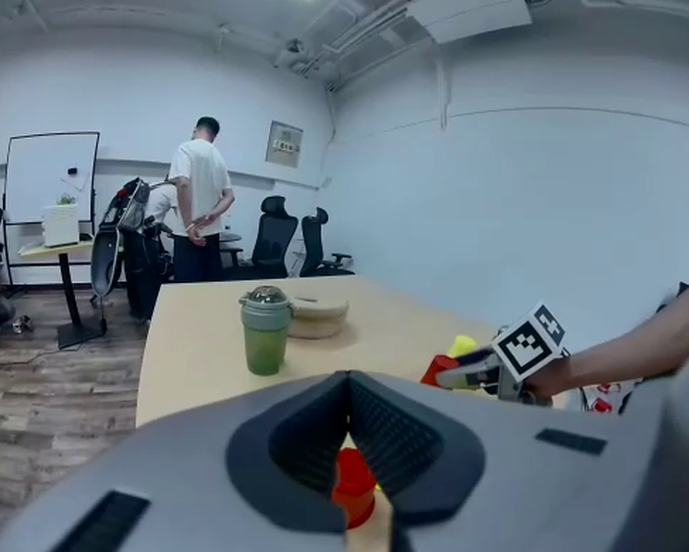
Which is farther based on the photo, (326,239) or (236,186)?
(326,239)

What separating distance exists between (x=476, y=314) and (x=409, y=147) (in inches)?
64.25

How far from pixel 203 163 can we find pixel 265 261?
85.7 centimetres

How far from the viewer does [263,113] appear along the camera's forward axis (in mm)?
2148

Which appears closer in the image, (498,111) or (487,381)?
(487,381)

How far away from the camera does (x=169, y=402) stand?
239 millimetres

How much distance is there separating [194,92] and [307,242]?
2.20 metres

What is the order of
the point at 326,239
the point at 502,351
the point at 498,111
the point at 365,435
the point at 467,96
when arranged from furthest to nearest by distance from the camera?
the point at 326,239, the point at 467,96, the point at 498,111, the point at 502,351, the point at 365,435

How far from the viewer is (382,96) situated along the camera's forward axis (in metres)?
1.98

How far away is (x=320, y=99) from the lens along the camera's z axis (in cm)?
246.9

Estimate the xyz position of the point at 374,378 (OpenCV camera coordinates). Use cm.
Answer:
(1.5, 5.1, 9.9)

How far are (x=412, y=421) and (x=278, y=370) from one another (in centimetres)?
35.4

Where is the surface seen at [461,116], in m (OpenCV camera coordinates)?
(0.993, -1.326, 1.388)

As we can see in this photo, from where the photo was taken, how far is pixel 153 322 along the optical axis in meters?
0.41

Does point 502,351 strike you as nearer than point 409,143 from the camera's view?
Yes

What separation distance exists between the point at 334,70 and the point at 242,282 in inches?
120.74

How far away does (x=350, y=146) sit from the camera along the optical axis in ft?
8.06

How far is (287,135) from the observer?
7.931 feet

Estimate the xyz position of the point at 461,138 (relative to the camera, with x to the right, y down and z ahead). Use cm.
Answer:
(97.1, -112.6, 142.5)

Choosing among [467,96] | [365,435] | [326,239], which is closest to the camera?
[365,435]

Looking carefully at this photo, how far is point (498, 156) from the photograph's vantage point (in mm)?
1239

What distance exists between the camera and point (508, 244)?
1.28m

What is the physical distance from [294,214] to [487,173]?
234.7cm
